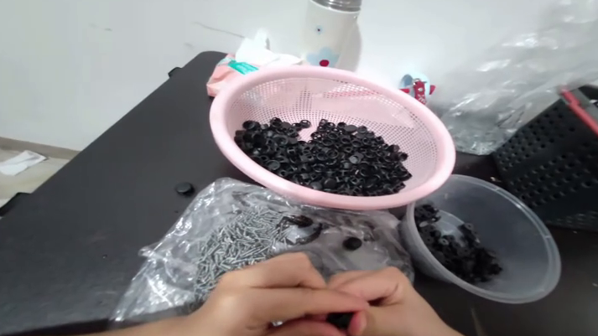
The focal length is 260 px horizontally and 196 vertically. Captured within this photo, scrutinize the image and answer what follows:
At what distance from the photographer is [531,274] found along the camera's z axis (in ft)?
0.807

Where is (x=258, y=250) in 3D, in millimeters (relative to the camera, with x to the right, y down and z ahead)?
(-40, 112, 275)

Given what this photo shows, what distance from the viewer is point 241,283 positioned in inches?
6.37

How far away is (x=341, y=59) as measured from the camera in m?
0.443

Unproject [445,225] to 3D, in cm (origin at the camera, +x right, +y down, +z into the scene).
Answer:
(19.7, 10.3, 33.3)

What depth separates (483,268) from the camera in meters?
0.284

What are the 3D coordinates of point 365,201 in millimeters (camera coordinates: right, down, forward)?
(61, 40, 235)

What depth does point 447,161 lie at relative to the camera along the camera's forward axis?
11.44 inches

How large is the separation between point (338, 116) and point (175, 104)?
245 mm

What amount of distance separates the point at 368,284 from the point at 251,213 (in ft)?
0.549

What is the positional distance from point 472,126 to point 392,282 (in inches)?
18.26

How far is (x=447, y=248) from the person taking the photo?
0.299 meters

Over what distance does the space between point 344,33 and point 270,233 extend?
15.14 inches

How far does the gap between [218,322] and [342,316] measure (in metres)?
0.071

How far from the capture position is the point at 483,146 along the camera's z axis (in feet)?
1.480

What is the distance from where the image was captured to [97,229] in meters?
0.280

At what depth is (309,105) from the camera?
0.466 metres
